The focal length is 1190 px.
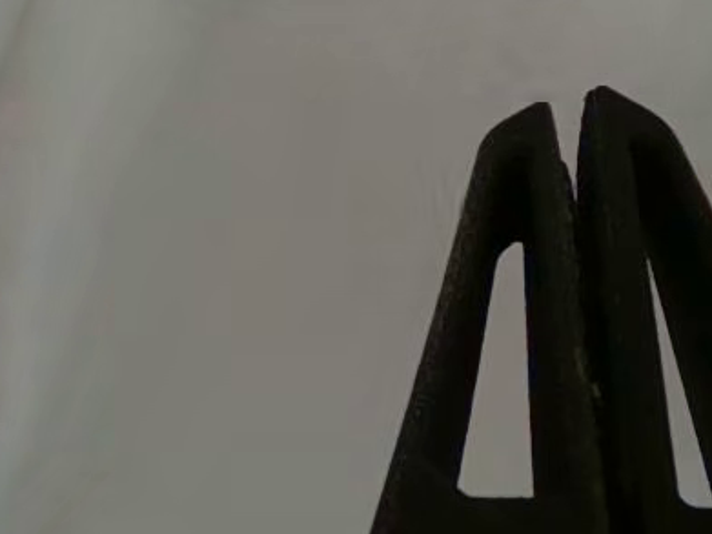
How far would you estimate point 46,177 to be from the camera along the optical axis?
8.82 inches

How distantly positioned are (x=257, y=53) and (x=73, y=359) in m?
0.065

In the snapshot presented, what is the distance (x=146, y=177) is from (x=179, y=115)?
0.013 meters

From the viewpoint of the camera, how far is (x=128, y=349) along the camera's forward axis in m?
0.222

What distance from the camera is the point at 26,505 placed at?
225mm

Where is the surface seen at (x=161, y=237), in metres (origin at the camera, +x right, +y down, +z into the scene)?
(-0.035, -0.006, 0.222)

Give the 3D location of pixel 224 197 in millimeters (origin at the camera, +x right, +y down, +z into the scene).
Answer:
(-23, -13, 221)

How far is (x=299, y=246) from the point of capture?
0.220 meters

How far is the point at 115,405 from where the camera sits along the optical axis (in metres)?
0.223

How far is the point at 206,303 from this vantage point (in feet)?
0.726

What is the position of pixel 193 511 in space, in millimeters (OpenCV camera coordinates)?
(-29, 44, 225)

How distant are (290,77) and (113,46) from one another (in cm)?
3.4

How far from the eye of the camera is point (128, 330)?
22.2 cm

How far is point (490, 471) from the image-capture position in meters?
0.235

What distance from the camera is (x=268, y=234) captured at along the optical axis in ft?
0.724
